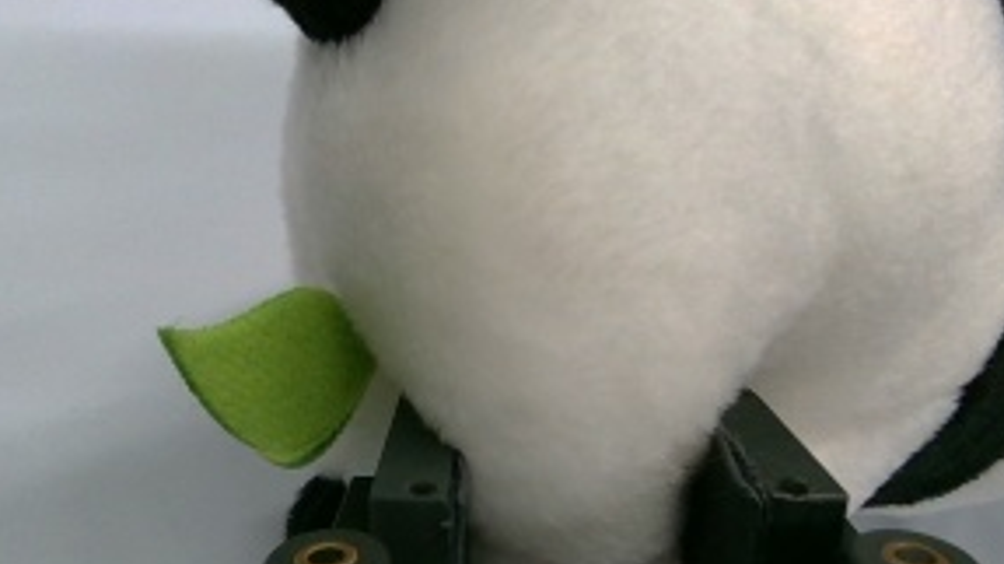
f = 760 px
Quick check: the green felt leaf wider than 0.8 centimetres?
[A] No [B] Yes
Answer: [B] Yes
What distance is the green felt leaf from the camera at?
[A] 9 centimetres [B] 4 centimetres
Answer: [A] 9 centimetres
